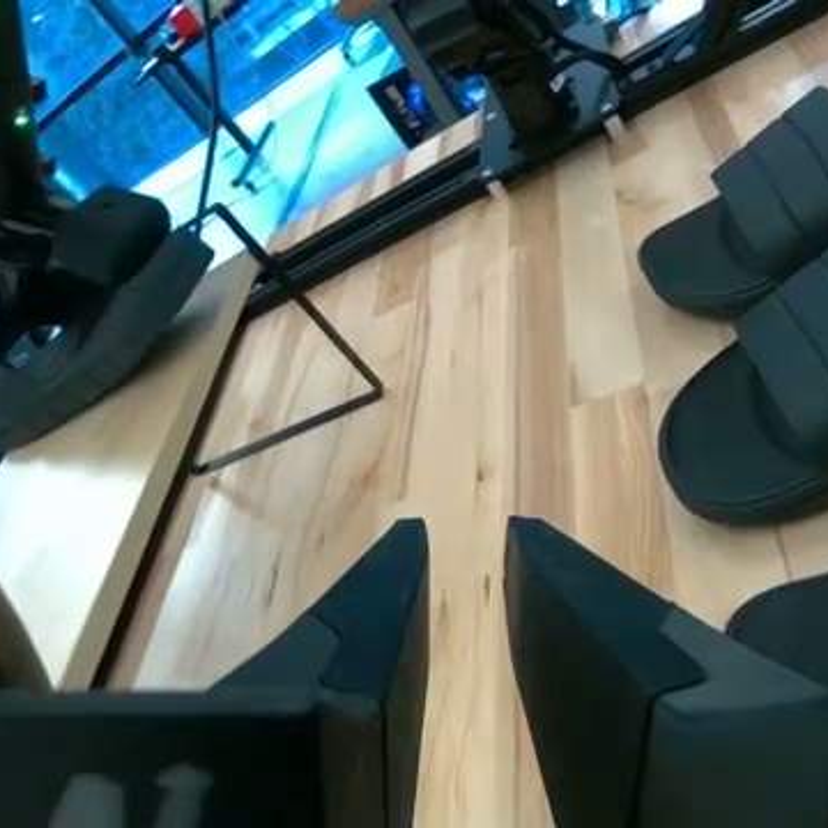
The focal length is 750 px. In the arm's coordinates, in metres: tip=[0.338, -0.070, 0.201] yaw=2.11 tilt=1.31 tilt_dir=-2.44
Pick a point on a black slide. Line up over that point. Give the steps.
Black slide: at (88, 311)
Spot straight below the gripper: below the picture
Gap right in the picture ≈ -0.232 m
Gap up in the picture ≈ 0.303 m
Picture right, in the arm's axes = (cos(yaw), sin(yaw)) = (cos(2.11), sin(2.11)) = (-0.513, 0.858)
Picture up, in the arm's axes = (-sin(yaw), cos(yaw)) = (-0.858, -0.513)
Move = gap right * picture right + gap up * picture up = -0.232 * (-0.513, 0.858) + 0.303 * (-0.858, -0.513) = (-0.141, -0.354) m
Goal = tip + move = (0.338, -0.070) + (-0.141, -0.354) = (0.197, -0.424) m
Length of the move = sqrt((-0.141)^2 + (-0.354)^2) = 0.381 m
Lined up before the move (within 0.02 m)? 0.381 >= 0.02, so no
